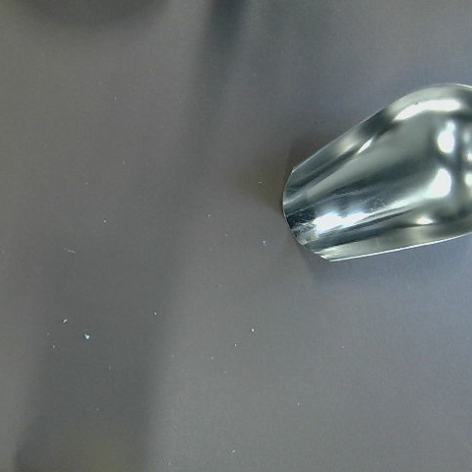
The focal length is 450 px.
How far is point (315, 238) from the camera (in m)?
0.317
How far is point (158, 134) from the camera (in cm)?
32.7
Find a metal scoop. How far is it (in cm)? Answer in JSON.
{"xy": [401, 173], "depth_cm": 30.2}
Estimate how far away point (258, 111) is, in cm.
32.7
